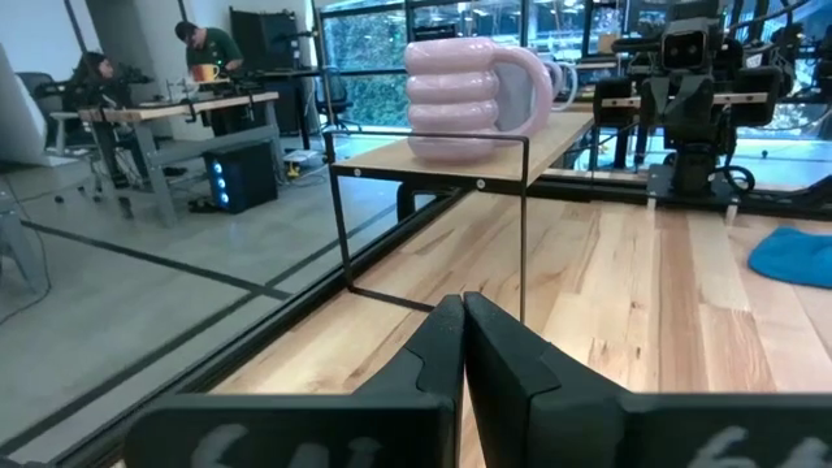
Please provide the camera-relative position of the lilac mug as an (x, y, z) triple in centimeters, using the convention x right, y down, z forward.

(2.5, -15.3, 37.0)

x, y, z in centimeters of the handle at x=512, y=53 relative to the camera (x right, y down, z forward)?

(7.9, -15.8, 35.9)

